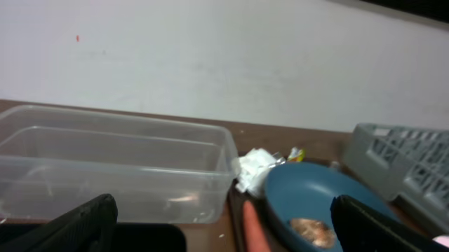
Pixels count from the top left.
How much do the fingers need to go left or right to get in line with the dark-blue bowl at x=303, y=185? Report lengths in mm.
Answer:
143 right
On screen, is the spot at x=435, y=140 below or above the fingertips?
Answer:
above
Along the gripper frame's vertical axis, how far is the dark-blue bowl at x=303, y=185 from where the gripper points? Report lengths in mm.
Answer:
211 down
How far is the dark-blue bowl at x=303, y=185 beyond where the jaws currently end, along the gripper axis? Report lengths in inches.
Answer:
10.2
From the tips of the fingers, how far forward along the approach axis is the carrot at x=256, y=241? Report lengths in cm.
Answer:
12.1
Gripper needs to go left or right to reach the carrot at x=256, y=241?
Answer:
right
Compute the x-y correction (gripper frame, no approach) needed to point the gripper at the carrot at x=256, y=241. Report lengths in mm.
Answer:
38 right / 182 down
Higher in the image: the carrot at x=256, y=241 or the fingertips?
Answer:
the fingertips
